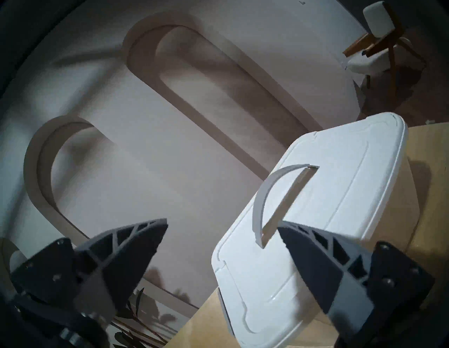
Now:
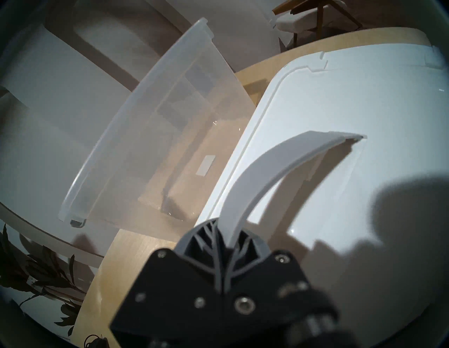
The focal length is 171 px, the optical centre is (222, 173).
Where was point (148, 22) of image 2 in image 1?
[229, 74]
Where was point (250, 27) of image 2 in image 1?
[324, 72]
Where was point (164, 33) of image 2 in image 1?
[242, 84]
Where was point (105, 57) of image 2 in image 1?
[191, 107]
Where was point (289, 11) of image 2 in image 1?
[360, 53]
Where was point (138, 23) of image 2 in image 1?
[219, 75]
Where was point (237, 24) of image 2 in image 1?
[311, 71]
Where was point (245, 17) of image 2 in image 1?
[318, 63]
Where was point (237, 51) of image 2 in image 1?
[314, 98]
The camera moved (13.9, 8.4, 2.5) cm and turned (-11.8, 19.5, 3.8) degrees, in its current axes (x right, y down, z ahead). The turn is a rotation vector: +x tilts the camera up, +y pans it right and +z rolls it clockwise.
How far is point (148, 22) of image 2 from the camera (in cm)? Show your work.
In image 1: (229, 74)
Lens distortion: too large to triangulate
Depth by eye ≈ 124.2 cm
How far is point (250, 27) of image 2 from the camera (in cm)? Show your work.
In image 1: (324, 72)
Lens distortion: too large to triangulate
Depth by eye ≈ 157.5 cm
